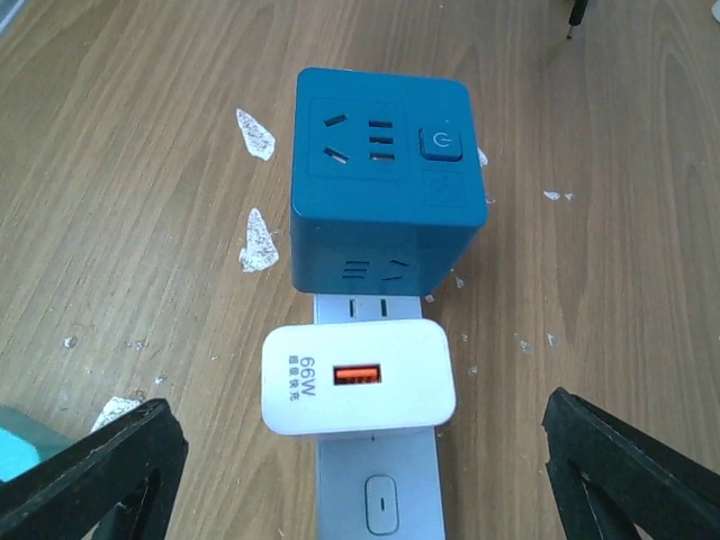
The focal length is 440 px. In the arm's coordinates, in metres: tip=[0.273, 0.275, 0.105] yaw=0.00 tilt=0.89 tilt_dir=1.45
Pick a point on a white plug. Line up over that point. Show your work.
White plug: at (345, 379)
Where the gripper would land: (354, 429)
Error right in the image ~ -0.002 m
Error up in the image ~ 0.012 m
Image right, in the arm's axes = (cos(yaw), sin(yaw)) = (cos(0.00), sin(0.00)) = (1.000, 0.000)
Image up, in the arm's axes = (-sin(yaw), cos(yaw)) = (0.000, 1.000)
Move = error right * image right + error up * image up = -0.002 * (1.000, 0.000) + 0.012 * (0.000, 1.000) = (-0.002, 0.012) m
New position = tip + move = (0.273, 0.275) + (-0.002, 0.012) = (0.271, 0.287) m
Length of the move = sqrt((-0.002)**2 + 0.012**2) = 0.012 m
Lined up before moving (within 0.02 m)? 0.012 < 0.02, so yes
